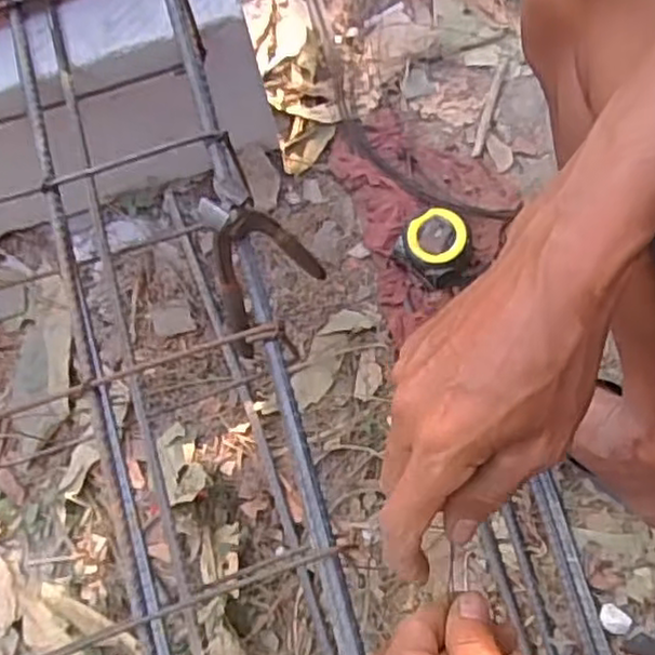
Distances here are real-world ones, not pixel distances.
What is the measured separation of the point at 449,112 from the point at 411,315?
240 mm

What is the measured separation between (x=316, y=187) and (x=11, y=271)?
331mm

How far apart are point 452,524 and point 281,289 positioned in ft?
1.479

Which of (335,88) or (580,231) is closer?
(580,231)

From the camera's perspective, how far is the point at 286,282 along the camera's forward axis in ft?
2.524

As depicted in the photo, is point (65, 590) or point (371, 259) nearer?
point (65, 590)

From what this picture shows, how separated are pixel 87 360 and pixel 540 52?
341 millimetres

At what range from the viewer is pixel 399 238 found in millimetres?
731

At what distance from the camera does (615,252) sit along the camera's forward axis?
30.8cm

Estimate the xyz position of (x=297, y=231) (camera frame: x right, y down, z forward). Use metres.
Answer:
(-0.030, -0.098, 0.785)

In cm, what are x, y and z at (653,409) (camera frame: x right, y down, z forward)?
(25.5, 6.5, 56.3)

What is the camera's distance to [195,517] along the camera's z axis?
67.1cm

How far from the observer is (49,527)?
2.345 ft

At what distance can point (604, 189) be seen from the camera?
315 millimetres

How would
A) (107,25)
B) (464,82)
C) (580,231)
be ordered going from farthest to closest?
(464,82), (107,25), (580,231)

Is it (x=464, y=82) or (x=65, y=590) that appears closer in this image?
(x=65, y=590)

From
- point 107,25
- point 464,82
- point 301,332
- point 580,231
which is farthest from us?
point 464,82

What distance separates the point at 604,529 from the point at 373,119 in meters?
0.480

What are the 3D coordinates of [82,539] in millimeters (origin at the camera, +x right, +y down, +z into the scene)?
(-234, 206, 701)

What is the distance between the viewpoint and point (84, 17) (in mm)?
638

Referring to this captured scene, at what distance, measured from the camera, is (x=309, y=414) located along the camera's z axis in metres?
0.720

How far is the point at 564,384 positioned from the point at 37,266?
63.6 cm

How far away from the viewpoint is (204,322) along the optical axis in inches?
29.92
